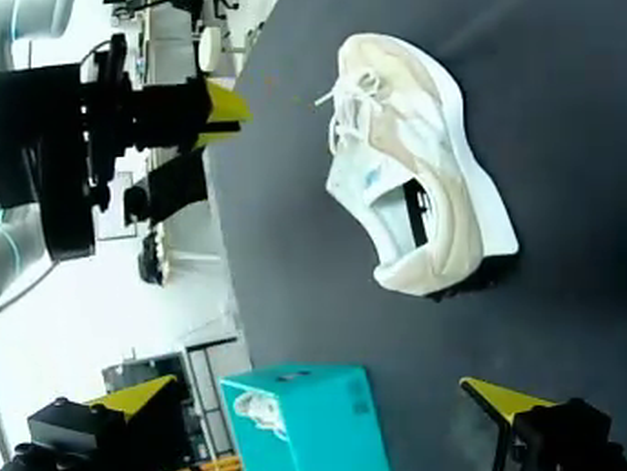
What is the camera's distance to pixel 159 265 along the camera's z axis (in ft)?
9.045

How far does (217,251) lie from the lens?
3544 mm

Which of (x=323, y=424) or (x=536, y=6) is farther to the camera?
(x=323, y=424)

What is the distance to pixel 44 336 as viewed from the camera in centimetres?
253.7

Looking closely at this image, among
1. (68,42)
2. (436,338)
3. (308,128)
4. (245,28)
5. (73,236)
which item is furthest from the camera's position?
(68,42)

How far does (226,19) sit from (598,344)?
3923 millimetres

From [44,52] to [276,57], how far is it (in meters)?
4.128

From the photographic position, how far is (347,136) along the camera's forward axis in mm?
340

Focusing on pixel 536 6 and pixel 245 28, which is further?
pixel 245 28

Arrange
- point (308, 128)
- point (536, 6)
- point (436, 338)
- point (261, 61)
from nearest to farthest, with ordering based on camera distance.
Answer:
point (536, 6) < point (436, 338) < point (308, 128) < point (261, 61)

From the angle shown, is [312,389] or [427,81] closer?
[427,81]

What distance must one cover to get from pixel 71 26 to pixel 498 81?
4.809 m

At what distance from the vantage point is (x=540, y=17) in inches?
9.40

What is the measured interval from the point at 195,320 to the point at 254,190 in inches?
103.83

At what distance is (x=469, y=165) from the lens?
31.5 cm

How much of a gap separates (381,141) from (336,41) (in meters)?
0.279

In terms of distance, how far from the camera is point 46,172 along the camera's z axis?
6.07 inches

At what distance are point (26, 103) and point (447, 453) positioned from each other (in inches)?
20.19

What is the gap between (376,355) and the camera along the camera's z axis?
1.648 feet

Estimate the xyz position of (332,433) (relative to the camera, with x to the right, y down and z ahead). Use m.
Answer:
(0.025, 0.268, 0.474)

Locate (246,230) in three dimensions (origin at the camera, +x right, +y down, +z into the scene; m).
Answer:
(-0.156, -0.011, 0.897)

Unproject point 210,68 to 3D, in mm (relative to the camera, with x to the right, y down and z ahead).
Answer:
(-720, -1162, 2444)

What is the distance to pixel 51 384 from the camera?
2456 mm
